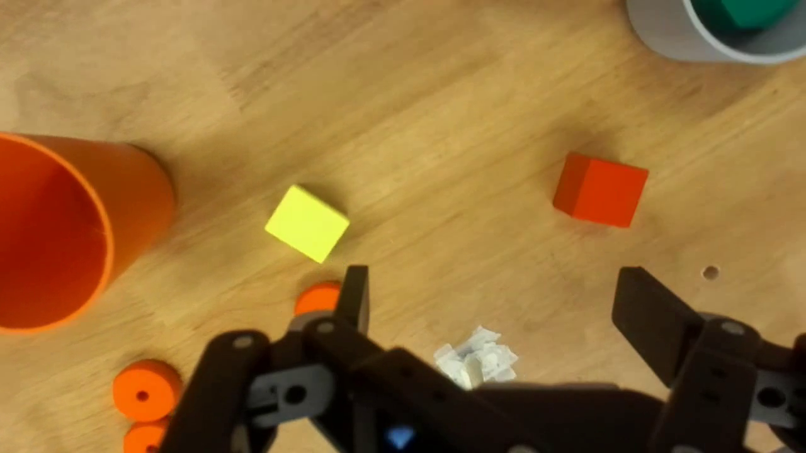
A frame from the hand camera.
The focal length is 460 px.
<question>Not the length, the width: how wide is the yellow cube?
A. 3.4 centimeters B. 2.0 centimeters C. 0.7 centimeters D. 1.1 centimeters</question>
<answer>A.</answer>
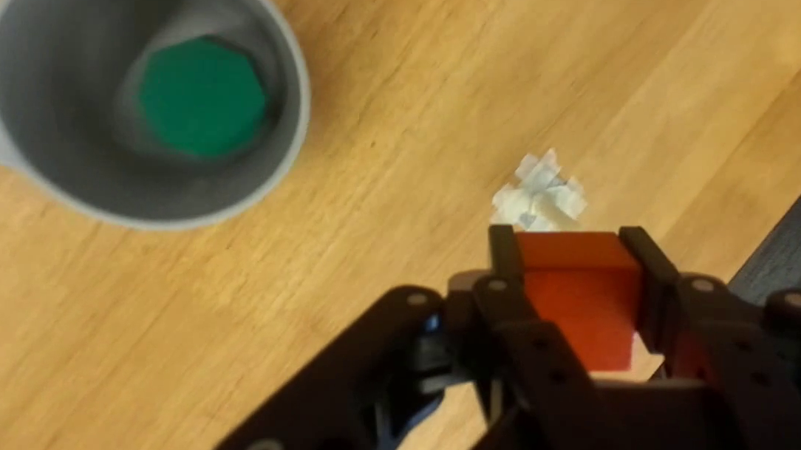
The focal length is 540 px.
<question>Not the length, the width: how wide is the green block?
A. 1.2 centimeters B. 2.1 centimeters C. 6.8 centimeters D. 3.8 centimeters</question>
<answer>D.</answer>
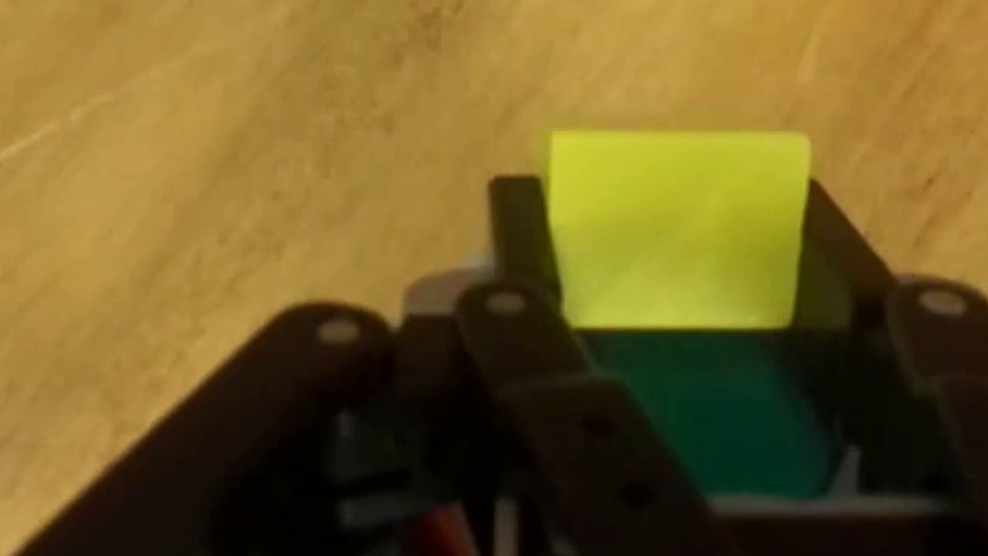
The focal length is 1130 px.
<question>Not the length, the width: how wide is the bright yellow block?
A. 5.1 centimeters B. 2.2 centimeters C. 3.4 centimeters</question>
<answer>C.</answer>
